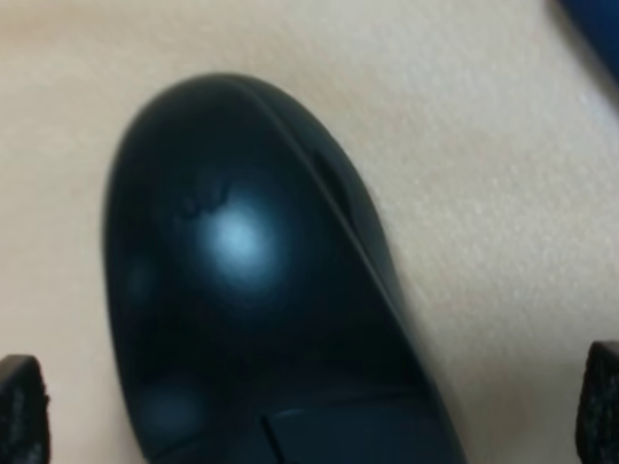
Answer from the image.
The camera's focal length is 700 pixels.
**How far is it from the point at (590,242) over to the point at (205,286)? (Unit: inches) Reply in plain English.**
A string stretched from the point at (590,242) to the point at (205,286) would measure 3.1 in.

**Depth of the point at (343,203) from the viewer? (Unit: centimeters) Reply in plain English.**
The camera is separated from the point at (343,203) by 12.6 cm.

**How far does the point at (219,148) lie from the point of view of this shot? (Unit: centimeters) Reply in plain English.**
The depth of the point at (219,148) is 12.2 cm.

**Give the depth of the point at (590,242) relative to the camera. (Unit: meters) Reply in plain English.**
The point at (590,242) appears at a camera distance of 0.144 m.

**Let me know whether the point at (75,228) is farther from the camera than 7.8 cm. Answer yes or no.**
yes

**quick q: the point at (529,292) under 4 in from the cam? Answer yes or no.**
no

